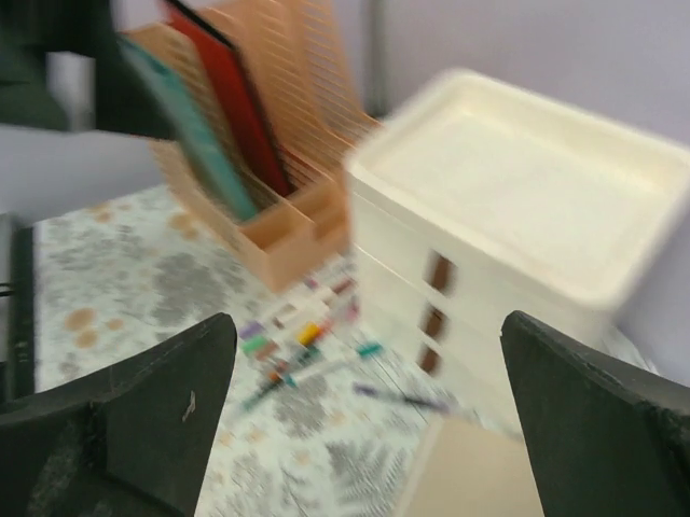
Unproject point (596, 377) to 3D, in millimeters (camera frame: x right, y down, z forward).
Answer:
(48, 23, 86)

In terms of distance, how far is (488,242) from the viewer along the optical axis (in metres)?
0.371

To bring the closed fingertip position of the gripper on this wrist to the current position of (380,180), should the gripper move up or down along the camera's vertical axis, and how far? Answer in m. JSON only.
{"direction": "up", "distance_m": 0.092}

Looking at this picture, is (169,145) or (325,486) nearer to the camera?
(325,486)

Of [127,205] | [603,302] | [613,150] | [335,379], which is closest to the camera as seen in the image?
[603,302]

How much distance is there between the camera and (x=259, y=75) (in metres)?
0.827

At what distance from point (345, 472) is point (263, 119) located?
431mm

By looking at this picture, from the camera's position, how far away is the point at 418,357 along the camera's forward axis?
21.74 inches

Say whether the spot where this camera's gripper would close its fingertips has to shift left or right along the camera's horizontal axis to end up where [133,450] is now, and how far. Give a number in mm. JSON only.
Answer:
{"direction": "left", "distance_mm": 47}

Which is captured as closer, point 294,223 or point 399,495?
point 399,495

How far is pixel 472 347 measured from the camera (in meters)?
0.457

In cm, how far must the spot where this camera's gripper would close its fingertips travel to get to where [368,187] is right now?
30.1

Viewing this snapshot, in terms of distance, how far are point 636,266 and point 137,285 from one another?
0.645 metres

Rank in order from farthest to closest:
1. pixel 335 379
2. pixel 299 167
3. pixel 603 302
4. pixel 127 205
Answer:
pixel 127 205, pixel 299 167, pixel 335 379, pixel 603 302

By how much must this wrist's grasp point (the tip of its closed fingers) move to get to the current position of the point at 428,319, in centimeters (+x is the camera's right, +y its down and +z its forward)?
(7.9, 4.3, 32.8)

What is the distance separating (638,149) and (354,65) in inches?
25.47

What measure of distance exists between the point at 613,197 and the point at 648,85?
13.9 cm

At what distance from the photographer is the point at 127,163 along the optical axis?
0.877 m

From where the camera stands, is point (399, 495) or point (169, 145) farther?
point (169, 145)

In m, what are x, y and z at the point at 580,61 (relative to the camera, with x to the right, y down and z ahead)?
(0.267, -0.223, 0.513)

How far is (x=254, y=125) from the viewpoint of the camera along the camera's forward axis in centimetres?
61.4

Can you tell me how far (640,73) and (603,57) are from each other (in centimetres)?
4.8

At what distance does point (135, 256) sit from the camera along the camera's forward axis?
2.466 feet

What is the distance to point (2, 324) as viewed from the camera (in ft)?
2.187

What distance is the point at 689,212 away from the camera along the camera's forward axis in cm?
45.6

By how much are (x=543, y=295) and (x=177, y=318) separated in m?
0.499

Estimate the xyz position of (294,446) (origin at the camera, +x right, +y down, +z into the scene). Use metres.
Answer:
(-0.056, 0.211, 0.522)
